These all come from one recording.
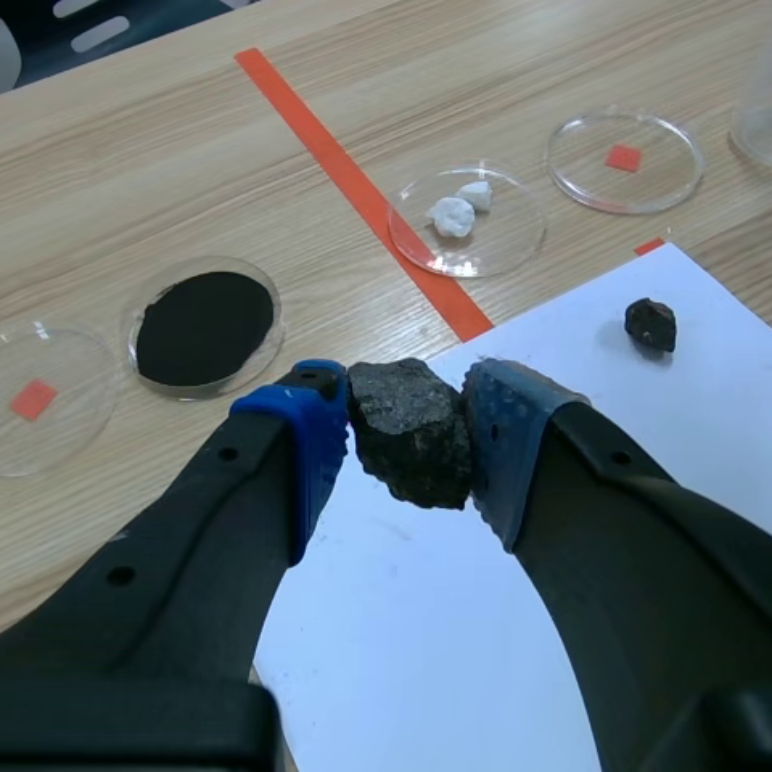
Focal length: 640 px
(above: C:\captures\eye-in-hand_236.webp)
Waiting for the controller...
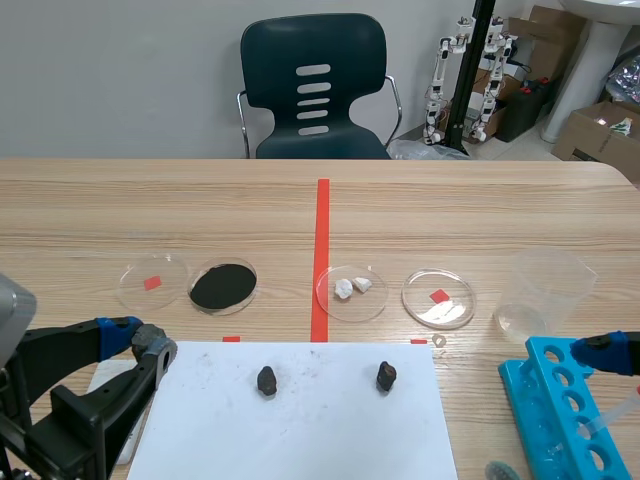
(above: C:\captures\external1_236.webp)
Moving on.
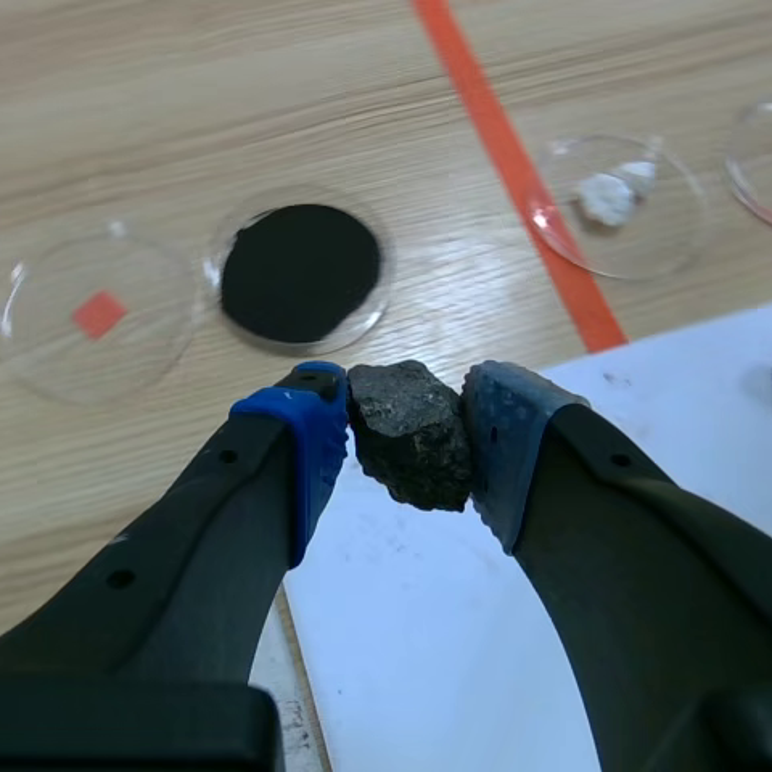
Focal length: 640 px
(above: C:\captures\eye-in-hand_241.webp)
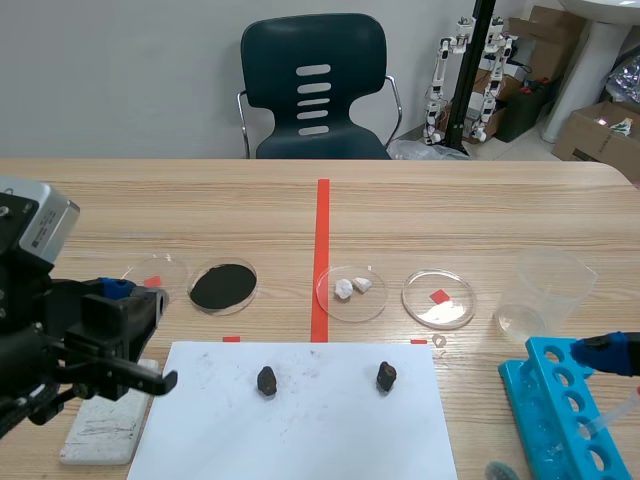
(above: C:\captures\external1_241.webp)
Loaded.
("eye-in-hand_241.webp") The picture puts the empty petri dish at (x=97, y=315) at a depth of 30 centimeters.
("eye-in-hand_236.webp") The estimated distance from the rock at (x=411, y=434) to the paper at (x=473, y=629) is 15 centimeters.
